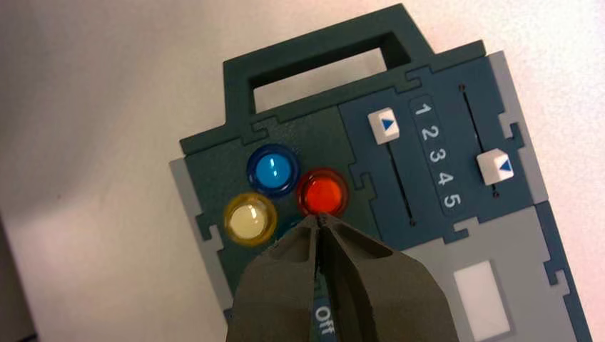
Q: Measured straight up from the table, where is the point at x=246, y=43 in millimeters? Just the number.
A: 0
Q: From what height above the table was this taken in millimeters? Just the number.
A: 274
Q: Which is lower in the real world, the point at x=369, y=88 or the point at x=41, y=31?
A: point at x=41, y=31
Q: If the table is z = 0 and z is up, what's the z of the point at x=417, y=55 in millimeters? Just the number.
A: 86
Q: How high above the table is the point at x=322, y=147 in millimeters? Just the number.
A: 87
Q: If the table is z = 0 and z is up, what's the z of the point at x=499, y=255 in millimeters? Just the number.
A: 86
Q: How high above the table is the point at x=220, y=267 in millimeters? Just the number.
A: 87
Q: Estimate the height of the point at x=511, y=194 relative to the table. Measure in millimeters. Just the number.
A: 86
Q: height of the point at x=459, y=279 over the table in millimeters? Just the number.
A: 86
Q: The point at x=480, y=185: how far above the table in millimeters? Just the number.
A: 86
